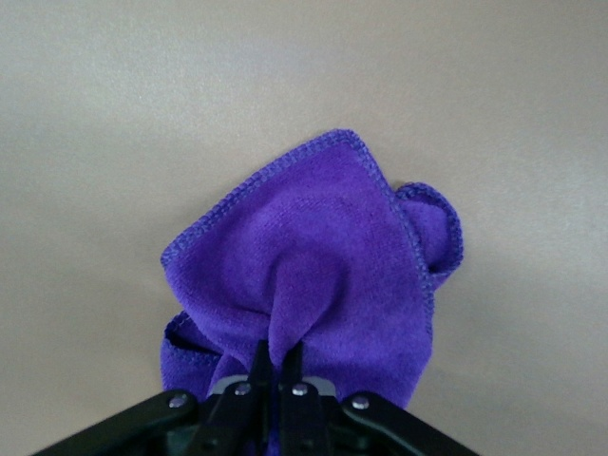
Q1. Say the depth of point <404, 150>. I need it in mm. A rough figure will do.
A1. 167

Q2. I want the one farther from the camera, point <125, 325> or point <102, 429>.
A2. point <125, 325>

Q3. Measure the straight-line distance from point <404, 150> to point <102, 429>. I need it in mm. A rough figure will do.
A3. 150

